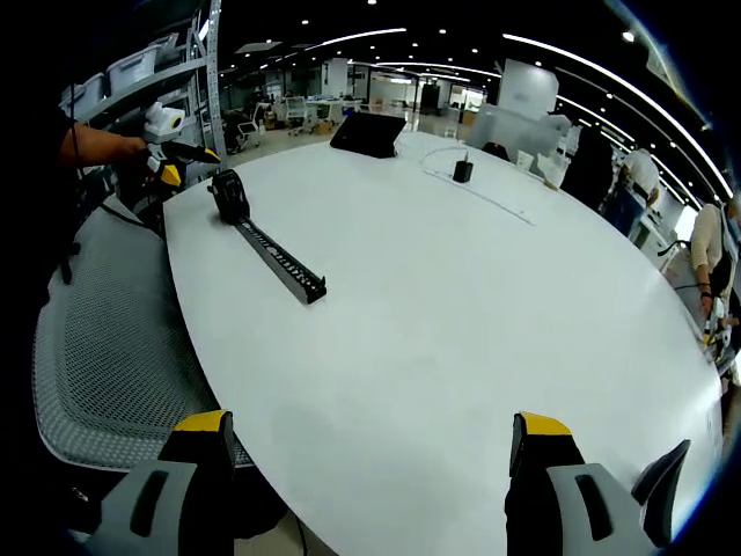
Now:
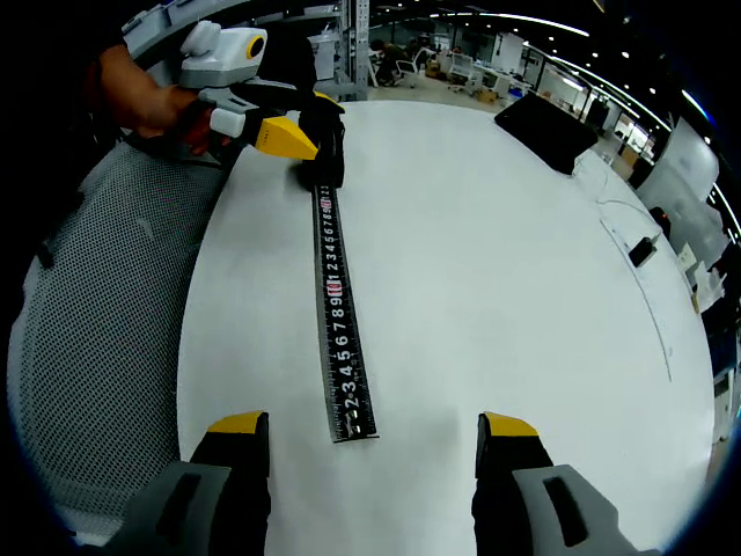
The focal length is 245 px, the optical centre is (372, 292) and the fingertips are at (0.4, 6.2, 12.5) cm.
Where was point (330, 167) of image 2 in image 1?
[239, 207]
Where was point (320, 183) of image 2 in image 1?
[237, 217]
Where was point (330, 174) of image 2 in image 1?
[239, 211]
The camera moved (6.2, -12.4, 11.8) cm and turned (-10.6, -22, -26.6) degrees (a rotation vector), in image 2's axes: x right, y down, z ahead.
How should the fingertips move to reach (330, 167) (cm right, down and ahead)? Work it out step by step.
Match in image 1: (239, 207)
Lens distortion: too large to triangulate
Depth by eye ~ 22.8 cm
Right of the camera ~ -4.4 cm
Down from the camera ~ -12.9 cm
From the fingertips = (right, down, depth) - fingertips = (-4.4, -12.9, 22.8) - (0.4, 6.2, 12.5) = (-4.8, -19.1, 10.3) cm
Between the fingers? no
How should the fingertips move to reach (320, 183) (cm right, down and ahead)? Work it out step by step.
Match in image 1: (237, 217)
Lens distortion: too large to triangulate
Depth by eye ~ 23.6 cm
Right of the camera ~ -5.5 cm
Down from the camera ~ -11.4 cm
From the fingertips = (right, down, depth) - fingertips = (-5.5, -11.4, 23.6) - (0.4, 6.2, 12.5) = (-5.9, -17.6, 11.1) cm
Between the fingers? no
